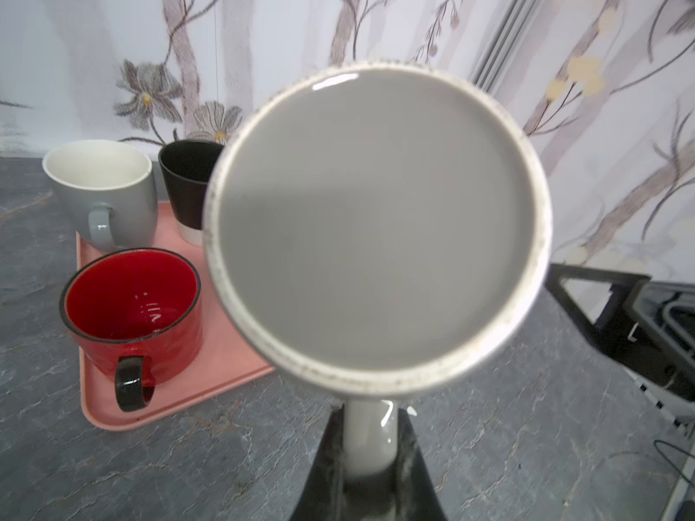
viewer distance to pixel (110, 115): 47.2 centimetres.
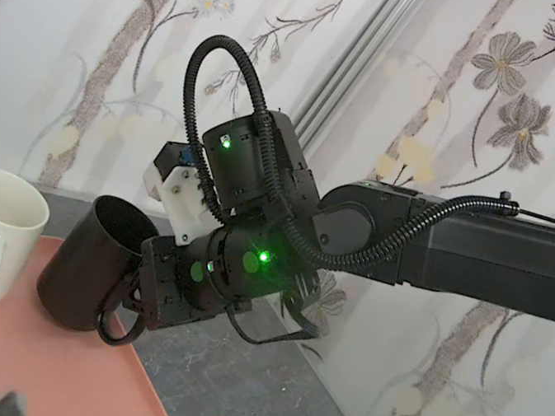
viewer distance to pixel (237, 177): 41.1 centimetres.
